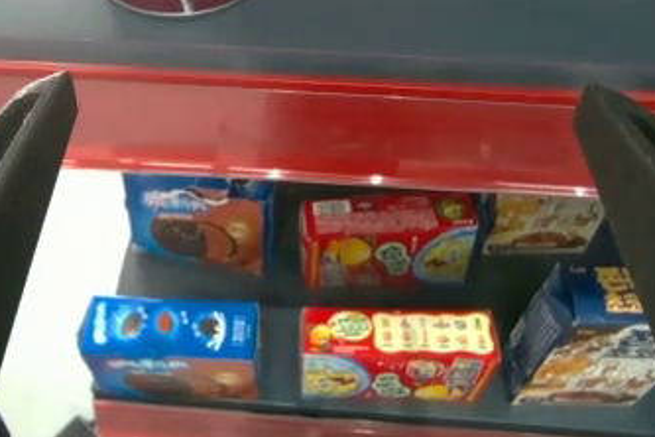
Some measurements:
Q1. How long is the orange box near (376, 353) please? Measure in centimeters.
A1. Best guess, 14.5 cm.

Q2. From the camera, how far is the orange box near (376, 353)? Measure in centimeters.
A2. Roughly 47.2 cm from the viewpoint.

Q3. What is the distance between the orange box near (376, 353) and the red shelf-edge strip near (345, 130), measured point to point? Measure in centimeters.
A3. I'd say 29.8 cm.

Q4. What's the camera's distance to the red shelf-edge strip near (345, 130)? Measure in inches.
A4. About 8.9 in.

